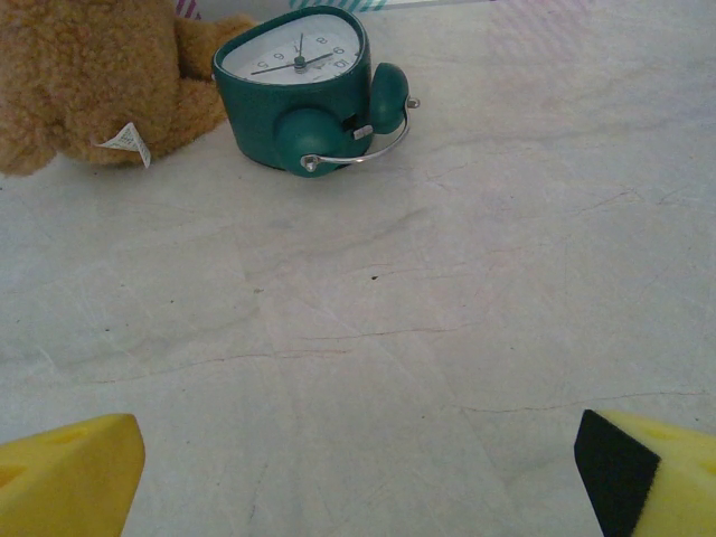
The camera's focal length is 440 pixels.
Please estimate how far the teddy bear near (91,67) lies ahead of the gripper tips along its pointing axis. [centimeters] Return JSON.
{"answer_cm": 17.1}
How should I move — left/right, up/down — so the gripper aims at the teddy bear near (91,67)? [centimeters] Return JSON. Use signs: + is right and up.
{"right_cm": -13.3, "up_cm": 6.7}
